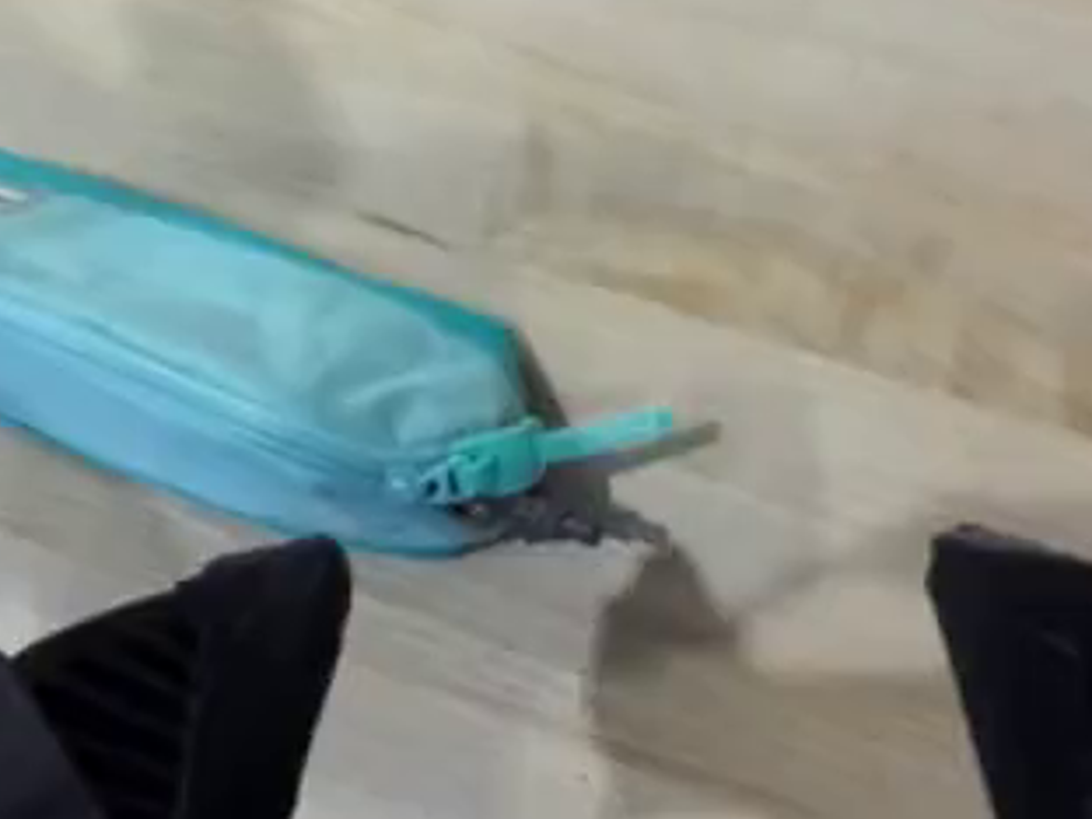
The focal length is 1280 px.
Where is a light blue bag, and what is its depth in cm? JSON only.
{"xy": [292, 390], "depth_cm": 32.7}
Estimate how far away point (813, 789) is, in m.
0.38
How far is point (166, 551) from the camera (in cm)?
41.8
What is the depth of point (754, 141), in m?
0.40
